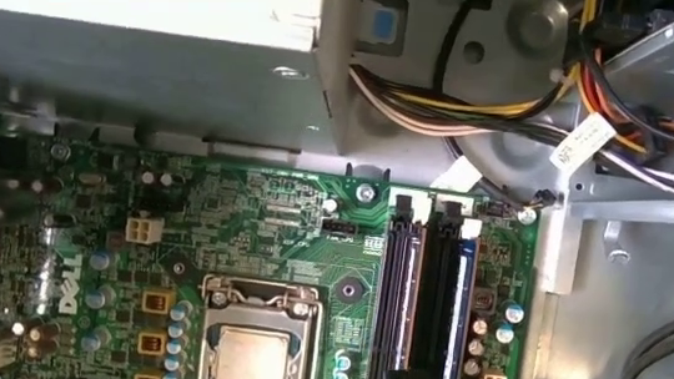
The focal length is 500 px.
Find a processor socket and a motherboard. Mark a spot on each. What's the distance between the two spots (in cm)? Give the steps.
Processor socket: at (261, 324), depth ≈ 21.4 cm
Motherboard: at (191, 303), depth ≈ 21.6 cm
Gap across the image ≈ 3.2 cm
Depth gap = 21.6 - 21.4 = 0.2 cm
Total distance = √(gap across the image² + depth gap²) = √(3.2² + 0.2²) = 3.2 cm
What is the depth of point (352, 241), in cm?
21.8
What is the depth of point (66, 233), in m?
0.21
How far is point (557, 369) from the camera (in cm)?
24.2
